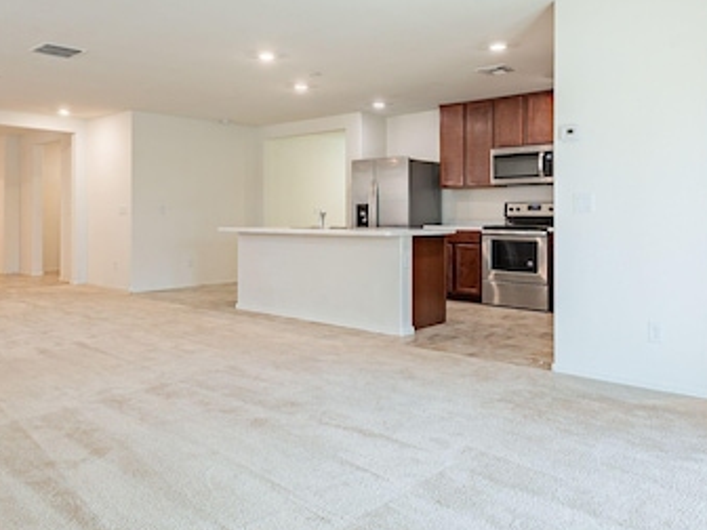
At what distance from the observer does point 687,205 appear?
3.55 metres

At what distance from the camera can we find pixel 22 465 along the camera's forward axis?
2426 millimetres

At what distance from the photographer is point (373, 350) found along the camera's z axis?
4.70m

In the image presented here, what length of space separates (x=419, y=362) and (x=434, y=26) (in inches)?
102

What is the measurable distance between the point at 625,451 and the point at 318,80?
15.9ft

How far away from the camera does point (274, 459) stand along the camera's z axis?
2559 mm

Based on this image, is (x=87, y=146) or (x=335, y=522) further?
(x=87, y=146)

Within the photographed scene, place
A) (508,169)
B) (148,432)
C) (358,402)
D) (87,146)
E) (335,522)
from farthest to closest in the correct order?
(87,146) > (508,169) > (358,402) > (148,432) > (335,522)

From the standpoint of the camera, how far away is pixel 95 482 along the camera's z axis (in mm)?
2301

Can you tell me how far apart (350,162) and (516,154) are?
2397 mm

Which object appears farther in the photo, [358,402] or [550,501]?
[358,402]

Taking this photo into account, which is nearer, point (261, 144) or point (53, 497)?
point (53, 497)

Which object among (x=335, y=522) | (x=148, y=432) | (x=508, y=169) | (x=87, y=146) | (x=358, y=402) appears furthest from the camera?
(x=87, y=146)

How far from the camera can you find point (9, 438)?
271 centimetres

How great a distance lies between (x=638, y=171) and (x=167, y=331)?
4046mm

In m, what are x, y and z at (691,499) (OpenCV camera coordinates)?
(1.26, 0.87, 2.30)

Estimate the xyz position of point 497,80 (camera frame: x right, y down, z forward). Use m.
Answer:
(1.60, -2.08, 6.43)

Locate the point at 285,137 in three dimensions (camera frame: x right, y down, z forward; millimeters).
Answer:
(-1165, -2148, 9456)

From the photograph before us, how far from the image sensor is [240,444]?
107 inches

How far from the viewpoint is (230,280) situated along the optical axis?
9383 millimetres

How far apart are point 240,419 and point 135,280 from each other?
5642 mm

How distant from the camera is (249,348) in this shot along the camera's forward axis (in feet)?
15.3

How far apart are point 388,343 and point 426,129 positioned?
14.5ft
